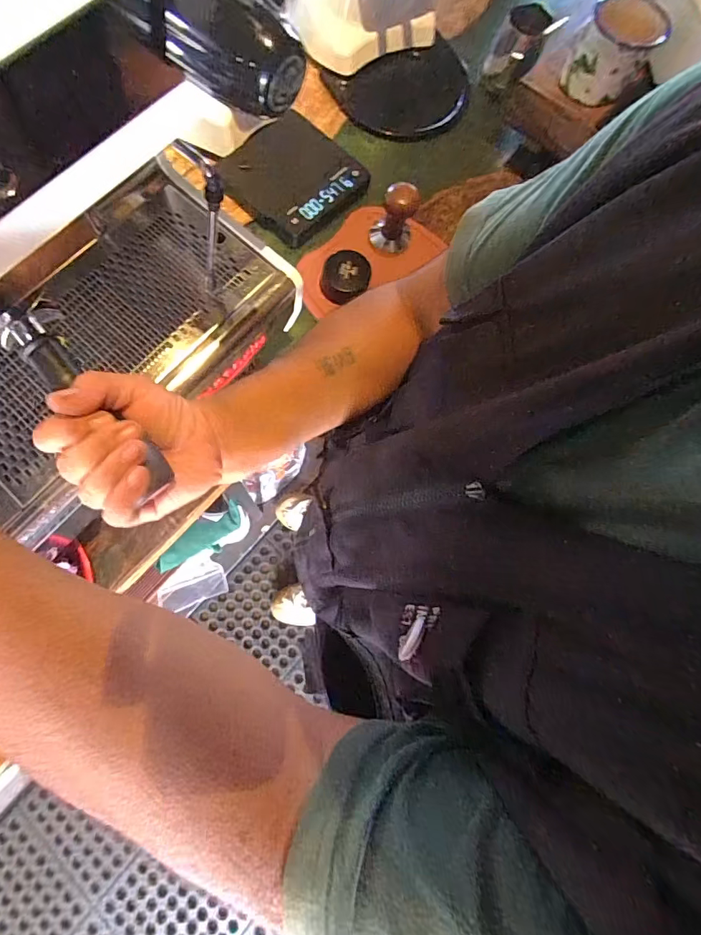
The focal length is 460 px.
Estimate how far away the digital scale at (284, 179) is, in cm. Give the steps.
Edges: (248, 139), (335, 219)
True span ~ 16.7 cm
Apparent span = sqrt((335 - 248)**2 + (219 - 139)**2) = 118 px
Distance = focal length * true span / apparent span = 460 * 16.7 / 118 = 65.1 cm
